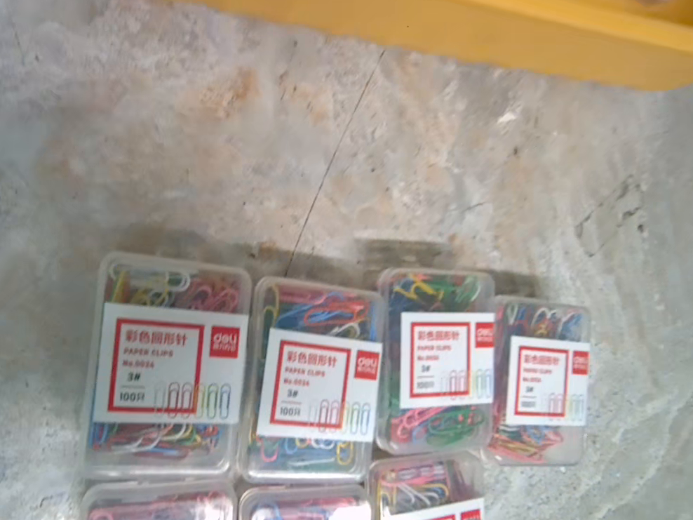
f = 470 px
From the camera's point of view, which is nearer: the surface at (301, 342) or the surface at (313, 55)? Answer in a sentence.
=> The surface at (301, 342) is closer to the camera.
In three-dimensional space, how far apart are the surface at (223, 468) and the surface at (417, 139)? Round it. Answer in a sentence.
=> That's roughly 6 inches.
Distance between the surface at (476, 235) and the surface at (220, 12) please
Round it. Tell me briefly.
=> 6 inches or so.
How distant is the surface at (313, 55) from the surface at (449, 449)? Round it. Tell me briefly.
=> roughly 7 inches
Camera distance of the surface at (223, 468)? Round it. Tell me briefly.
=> Maybe 6 inches.
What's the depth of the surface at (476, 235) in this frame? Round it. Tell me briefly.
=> Somewhere near 9 inches.
